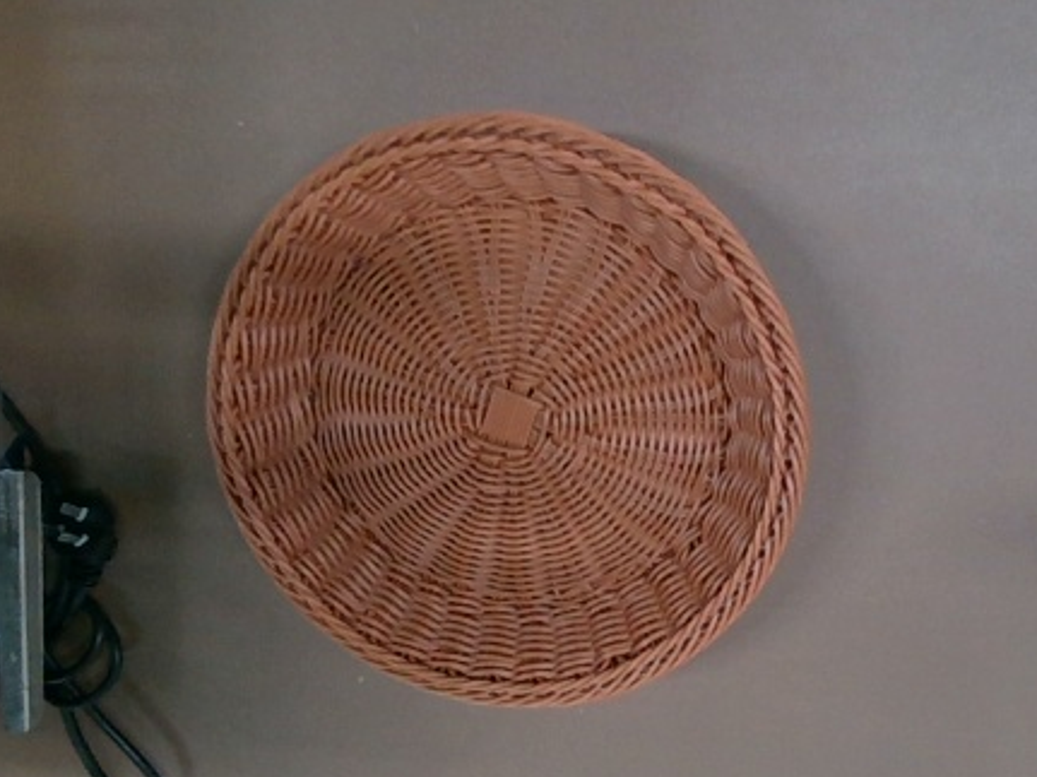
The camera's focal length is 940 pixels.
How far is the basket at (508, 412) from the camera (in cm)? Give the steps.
True span ≈ 28.7 cm
Opposite edges: (292, 193), (725, 625)
Span in the image = √((725 − 292)² + (625 − 193)²) = 612 px
Distance = focal length × true span ÷ span in the image = 940 × 28.7 ÷ 612 = 44.1 cm
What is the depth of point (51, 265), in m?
0.503
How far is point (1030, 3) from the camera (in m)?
0.411
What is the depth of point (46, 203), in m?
0.492
